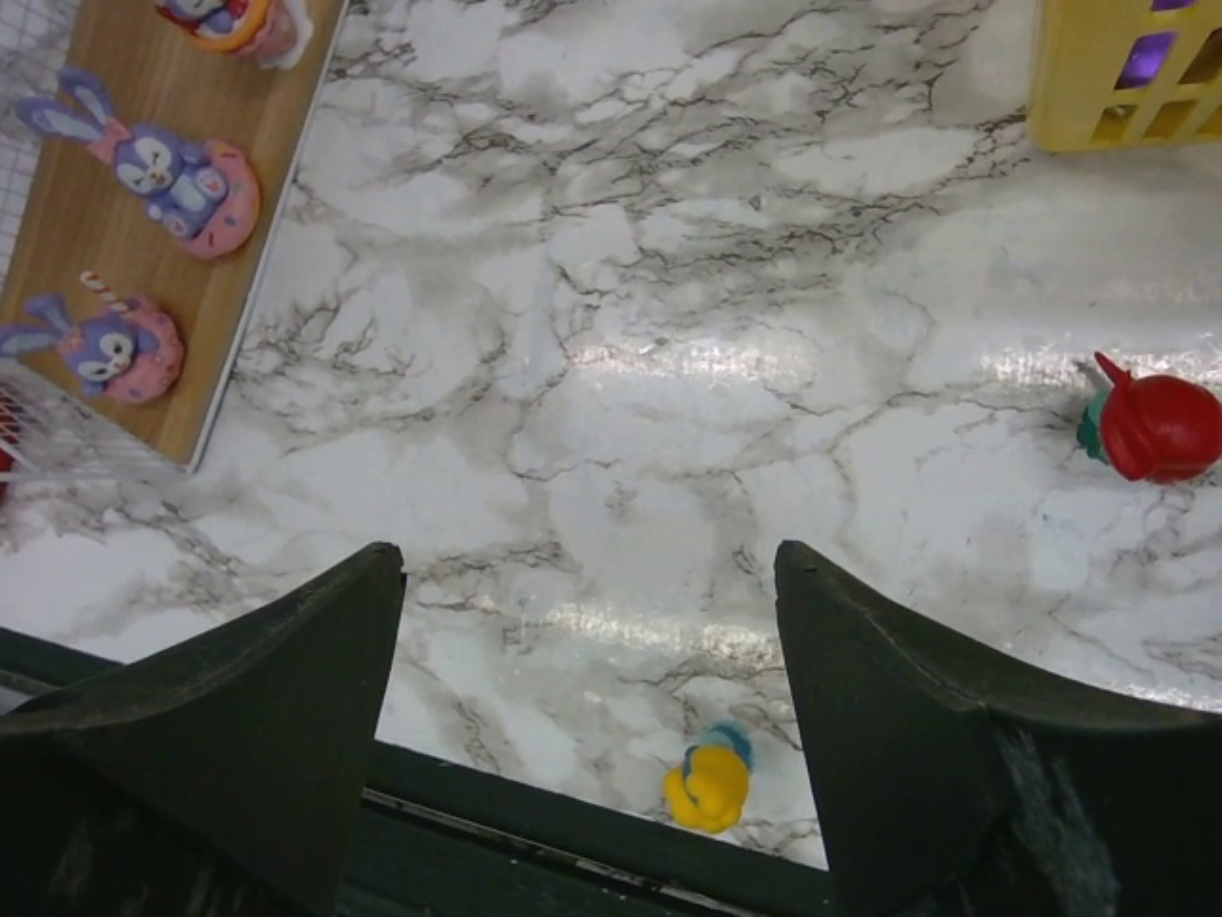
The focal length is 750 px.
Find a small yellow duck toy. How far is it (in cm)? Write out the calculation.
Pixel: (707, 791)
Opposite edges: (680, 768), (747, 783)
Span in pixels = √((747 − 680)² + (783 − 768)²) = 69 px
Physical span ≈ 2.5 cm
Distance = focal length × physical span ÷ span in pixels = 750 × 2.5 ÷ 69 = 27.2 cm
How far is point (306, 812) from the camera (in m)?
0.102
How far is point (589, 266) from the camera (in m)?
0.344
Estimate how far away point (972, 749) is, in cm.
6.7
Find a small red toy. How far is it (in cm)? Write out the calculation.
Pixel: (1156, 428)
Opposite edges: (1134, 479), (1167, 375)
Span in pixels = √((1167 − 1134)² + (479 − 375)²) = 109 px
Physical span ≈ 3.5 cm
Distance = focal length × physical span ÷ span in pixels = 750 × 3.5 ÷ 109 = 24.1 cm
